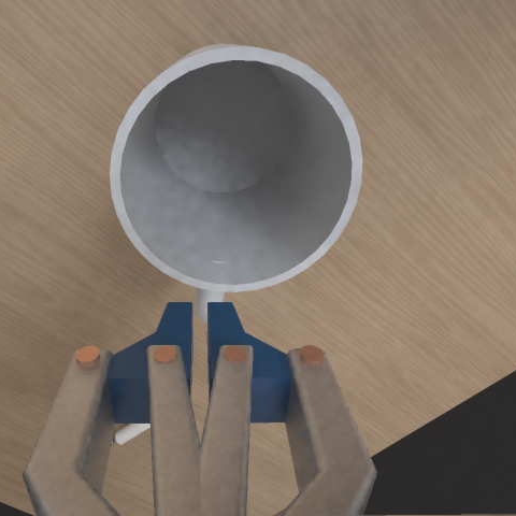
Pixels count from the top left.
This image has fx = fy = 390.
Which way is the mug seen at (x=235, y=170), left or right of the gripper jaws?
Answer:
Right.
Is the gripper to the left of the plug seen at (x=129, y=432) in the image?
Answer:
Nope.
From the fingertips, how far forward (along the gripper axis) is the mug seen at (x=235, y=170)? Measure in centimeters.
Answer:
About 12.2 cm.
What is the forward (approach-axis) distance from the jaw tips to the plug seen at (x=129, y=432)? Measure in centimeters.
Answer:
About 12.0 cm.
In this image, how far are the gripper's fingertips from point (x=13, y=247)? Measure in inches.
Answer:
About 6.9 in.
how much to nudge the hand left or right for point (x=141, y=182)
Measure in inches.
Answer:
Left: 0.9 in.
